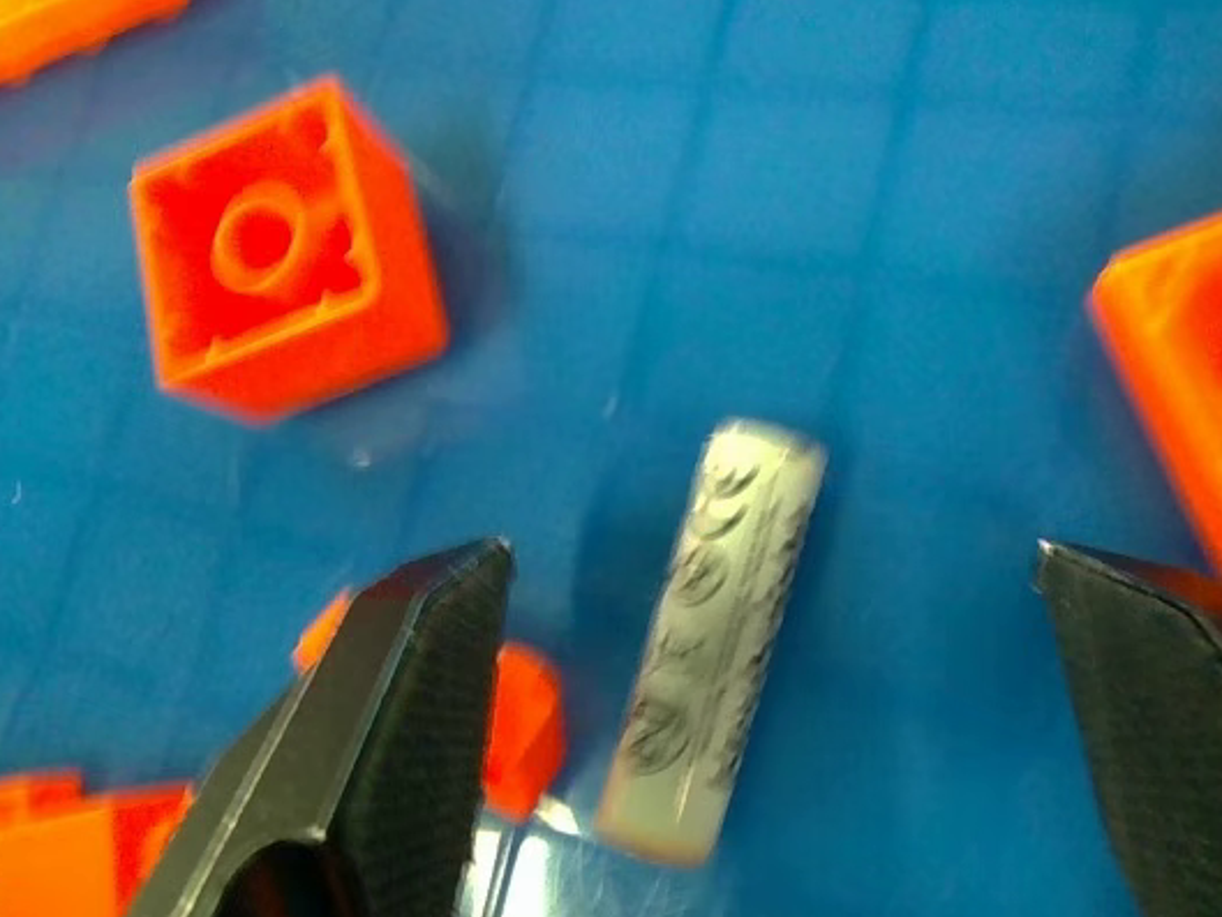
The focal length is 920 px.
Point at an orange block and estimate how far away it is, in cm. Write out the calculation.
Location: (292, 289)
Edges: (228, 124), (325, 399)
Apparent size = sqrt((325 - 228)^2 + (399 - 124)^2) = 292 px
Actual size: about 3.8 cm
Depth = focal length * actual size / apparent size = 920 * 3.8 / 292 = 12.0 cm
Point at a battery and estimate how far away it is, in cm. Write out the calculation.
Location: (708, 647)
Edges: (648, 858), (772, 425)
Apparent size = sqrt((772 - 648)^2 + (858 - 425)^2) = 450 px
Actual size: about 5.3 cm
Depth = focal length * actual size / apparent size = 920 * 5.3 / 450 = 10.8 cm
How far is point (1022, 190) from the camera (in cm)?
11.8
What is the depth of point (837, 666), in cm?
11.2
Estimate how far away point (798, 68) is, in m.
0.13
